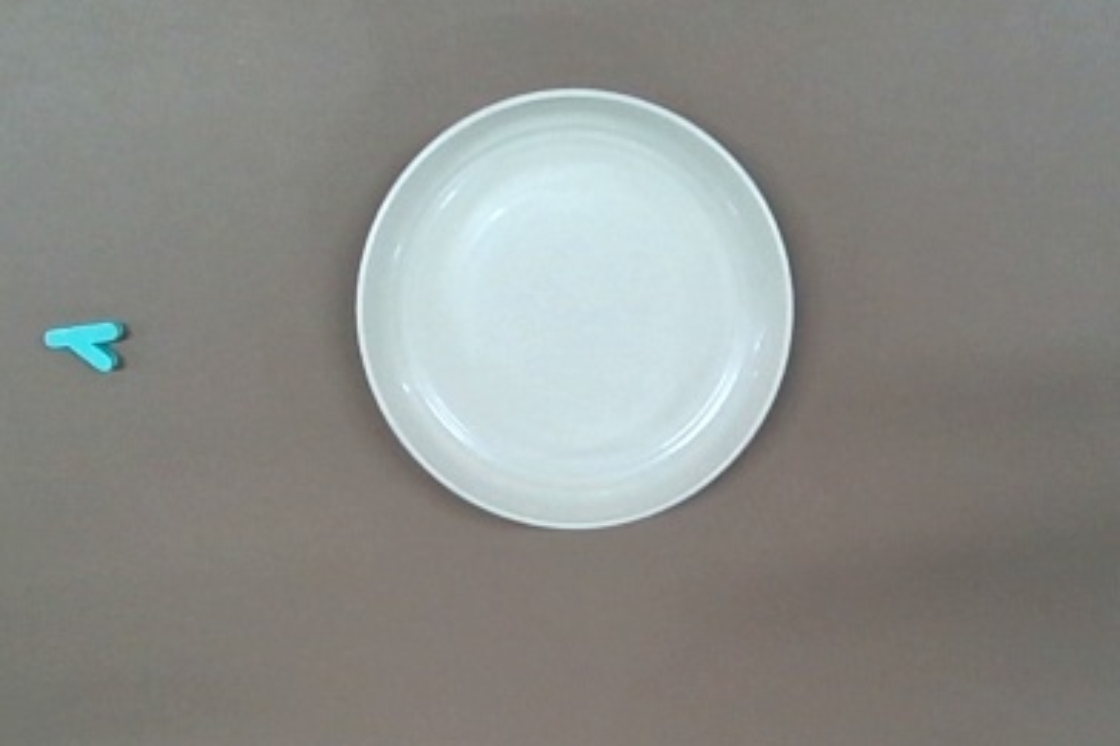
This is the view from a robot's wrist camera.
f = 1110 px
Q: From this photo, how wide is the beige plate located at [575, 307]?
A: About 20.0 centimetres.
